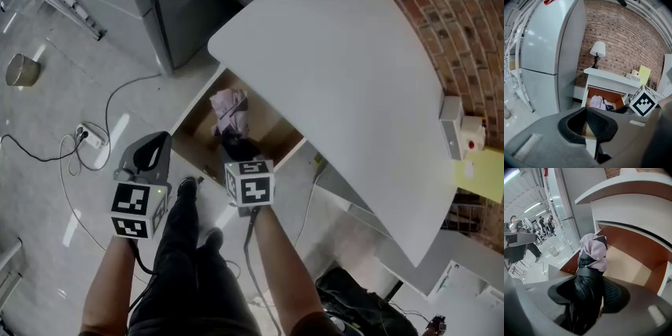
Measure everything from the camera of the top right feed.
For the log: distance between the tall grey refrigerator near (546, 56) and the drawer near (612, 96)?
[1] 51 cm [2] 29 cm
1
The tall grey refrigerator near (546, 56): less than 50 cm from camera?
[1] Yes [2] No
1
Where along the depth axis is the surface at (574, 94), counting from the camera?
[1] 203 cm [2] 862 cm [3] 418 cm [4] 98 cm
4
What's the camera's distance to the umbrella near (598, 102)?
[1] 10 cm [2] 23 cm [3] 49 cm
2
I'm trying to tell which is farther from the camera, the surface at (582, 86) or the drawer near (612, 96).
[1] the surface at (582, 86) [2] the drawer near (612, 96)
1
Which one is deeper in the image, the surface at (569, 75) or the surface at (614, 79)?
[1] the surface at (614, 79) [2] the surface at (569, 75)
2
